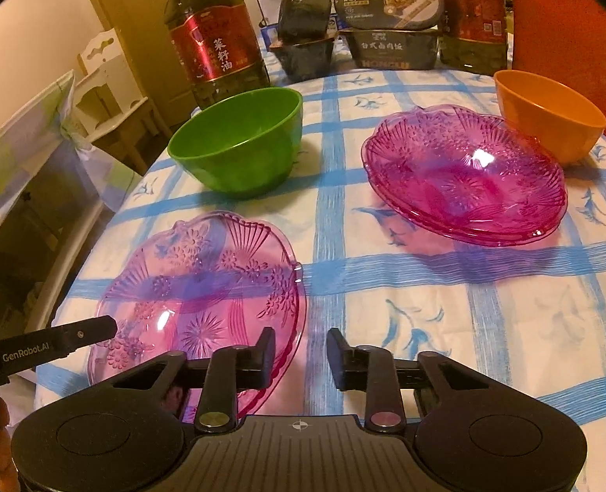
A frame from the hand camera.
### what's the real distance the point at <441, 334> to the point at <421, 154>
18.0 cm

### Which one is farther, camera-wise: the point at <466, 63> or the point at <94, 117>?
the point at <94, 117>

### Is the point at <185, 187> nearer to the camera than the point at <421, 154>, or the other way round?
the point at <421, 154>

